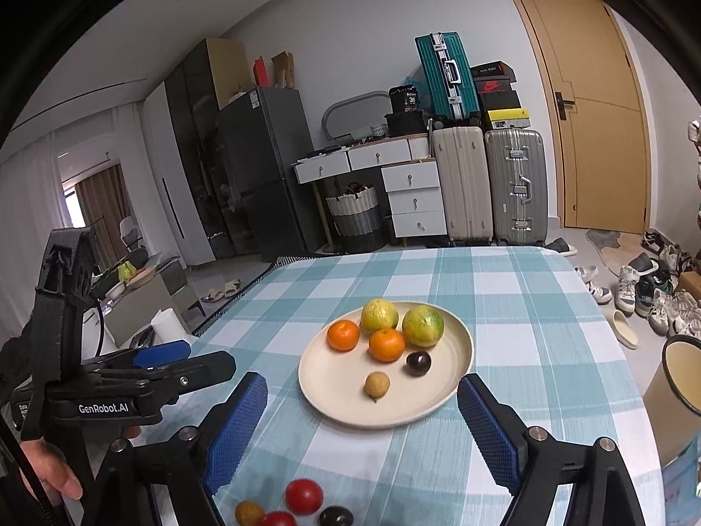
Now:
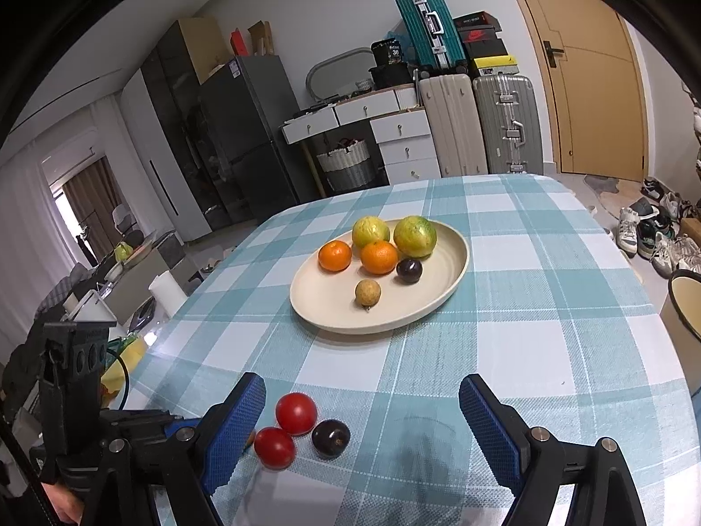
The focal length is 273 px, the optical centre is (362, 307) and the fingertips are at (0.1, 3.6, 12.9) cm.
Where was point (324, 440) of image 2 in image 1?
[330, 523]
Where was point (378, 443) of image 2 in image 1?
out of view
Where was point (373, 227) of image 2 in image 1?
[383, 312]
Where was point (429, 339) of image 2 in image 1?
[429, 435]
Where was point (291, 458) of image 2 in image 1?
out of view
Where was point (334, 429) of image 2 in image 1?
[339, 514]
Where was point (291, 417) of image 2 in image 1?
[299, 500]
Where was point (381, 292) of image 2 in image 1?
[390, 384]
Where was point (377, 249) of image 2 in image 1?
[386, 338]
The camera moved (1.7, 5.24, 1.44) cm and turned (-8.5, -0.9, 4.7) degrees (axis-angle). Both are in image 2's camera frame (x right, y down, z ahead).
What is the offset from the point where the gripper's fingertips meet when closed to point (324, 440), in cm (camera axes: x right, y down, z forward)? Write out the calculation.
Same point in image 1: (330, 523)
Lens distortion: noticeable, but triangulation still works here
Corrected for the turn = (330, 523) rotated by (8.5, 0.9, -4.7) degrees = (352, 465)
Shift in x = 352 − 324 = 28 px
Pixels from centre = 352 − 362 = -10 px
Depth = (focal length × move right − pixels from centre × move ahead) ÷ shift = (273 × 1.7 − (-10) × 1.44) ÷ 28 = (464.1 − (-14.4)) ÷ 28 = 478.5 ÷ 28 = 17.1 cm
Right of the camera ≈ -2.6 cm
Down from the camera ≈ 9.2 cm
From the fingertips = (right, down, depth) − fingertips = (-2.6, 9.2, 17.1) − (0.1, 3.6, 12.9) = (-2.7, 5.6, 4.2) cm
Is that point where the fingertips would close? no
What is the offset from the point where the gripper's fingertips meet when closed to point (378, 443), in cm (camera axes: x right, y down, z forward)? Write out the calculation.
Same point in image 1: out of view, so can't triangulate
Estimated depth ≈ 17.6 cm
Right of the camera ≈ 1.1 cm
Down from the camera ≈ 9.6 cm
From the fingertips = (right, down, depth) − fingertips = (1.1, 9.6, 17.6) − (0.1, 3.6, 12.9) = (1.0, 6.0, 4.7) cm
Is that point where the fingertips would close? no
